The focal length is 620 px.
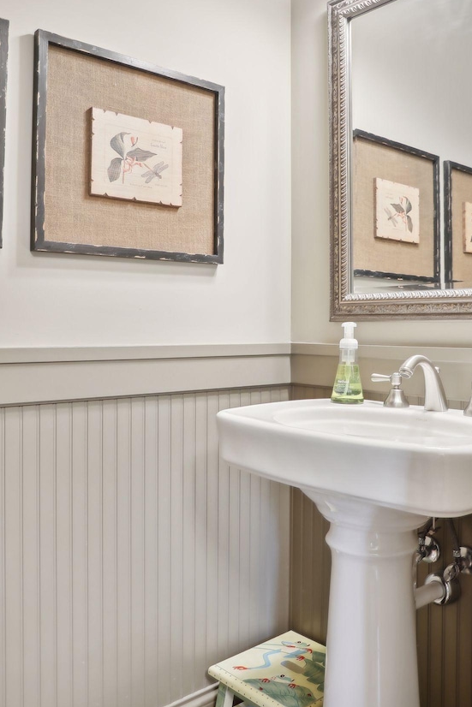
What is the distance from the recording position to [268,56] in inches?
66.1

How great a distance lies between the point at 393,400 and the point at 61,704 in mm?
947

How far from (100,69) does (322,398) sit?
95 centimetres

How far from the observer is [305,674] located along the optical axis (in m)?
1.49

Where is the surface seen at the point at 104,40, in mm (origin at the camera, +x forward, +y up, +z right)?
(1360, 695, -291)

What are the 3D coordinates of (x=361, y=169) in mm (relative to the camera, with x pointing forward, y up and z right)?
(1544, 465, 315)

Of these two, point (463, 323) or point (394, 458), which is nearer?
point (394, 458)

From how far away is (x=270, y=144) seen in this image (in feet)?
5.56

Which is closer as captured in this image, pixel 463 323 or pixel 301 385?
pixel 463 323

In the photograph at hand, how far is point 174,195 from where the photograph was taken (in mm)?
1472

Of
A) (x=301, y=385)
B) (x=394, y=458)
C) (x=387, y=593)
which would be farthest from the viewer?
(x=301, y=385)

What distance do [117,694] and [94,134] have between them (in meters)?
1.24

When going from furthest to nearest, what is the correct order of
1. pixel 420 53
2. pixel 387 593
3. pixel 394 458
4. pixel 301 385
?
pixel 301 385 → pixel 420 53 → pixel 387 593 → pixel 394 458

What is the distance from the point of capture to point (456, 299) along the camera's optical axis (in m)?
1.35

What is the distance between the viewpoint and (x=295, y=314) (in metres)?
1.74

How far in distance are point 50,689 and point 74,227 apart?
97 centimetres

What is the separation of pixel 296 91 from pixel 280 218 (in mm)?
363

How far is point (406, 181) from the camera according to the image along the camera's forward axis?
1453mm

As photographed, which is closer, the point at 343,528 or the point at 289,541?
the point at 343,528

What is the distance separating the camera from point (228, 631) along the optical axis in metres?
1.62

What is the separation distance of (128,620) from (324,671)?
1.62 ft

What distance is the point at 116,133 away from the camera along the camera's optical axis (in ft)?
4.49

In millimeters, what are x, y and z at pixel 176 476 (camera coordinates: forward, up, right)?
(1504, -294, -144)
